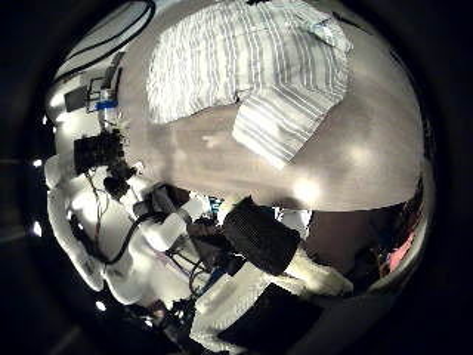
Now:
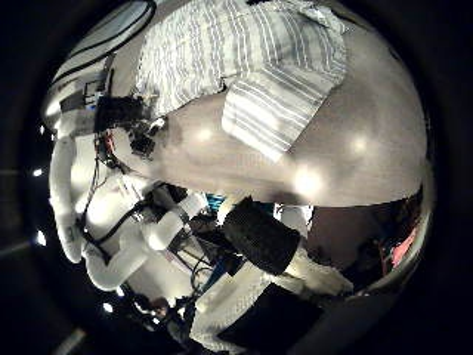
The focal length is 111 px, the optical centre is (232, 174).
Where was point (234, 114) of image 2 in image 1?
[244, 125]
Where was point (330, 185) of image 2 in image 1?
[329, 191]
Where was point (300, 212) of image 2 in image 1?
[300, 216]
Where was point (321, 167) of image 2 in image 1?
[321, 175]
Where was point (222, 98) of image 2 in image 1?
[234, 109]
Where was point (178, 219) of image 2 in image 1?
[181, 221]
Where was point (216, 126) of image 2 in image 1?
[227, 134]
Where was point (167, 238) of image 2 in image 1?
[171, 239]
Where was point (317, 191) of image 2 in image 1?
[316, 197]
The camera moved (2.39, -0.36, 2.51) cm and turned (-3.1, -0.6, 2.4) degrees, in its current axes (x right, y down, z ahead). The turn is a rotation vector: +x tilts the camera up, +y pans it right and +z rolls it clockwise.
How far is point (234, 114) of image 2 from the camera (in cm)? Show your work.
Same point in image 1: (244, 125)
Lens distortion: small
Without the rotation = (244, 125) rotated by (3.1, 0.6, -2.4) degrees = (243, 117)
Parallax in x = 243 − 234 = 9 px, too small to triangulate
Depth ≈ 22.2 cm
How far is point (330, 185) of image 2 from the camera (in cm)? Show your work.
Same point in image 1: (329, 191)
Lens distortion: too large to triangulate
Depth ≈ 20.7 cm
